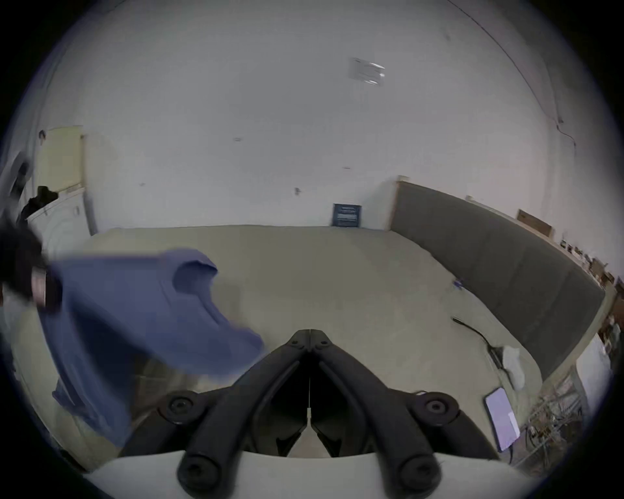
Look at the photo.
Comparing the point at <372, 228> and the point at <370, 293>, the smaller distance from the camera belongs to the point at <370, 293>.
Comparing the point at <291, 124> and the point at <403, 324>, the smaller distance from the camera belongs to the point at <403, 324>.
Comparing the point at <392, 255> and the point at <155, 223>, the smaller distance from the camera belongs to the point at <392, 255>.
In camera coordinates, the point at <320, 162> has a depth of 930 millimeters.
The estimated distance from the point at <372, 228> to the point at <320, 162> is 532 millimeters.
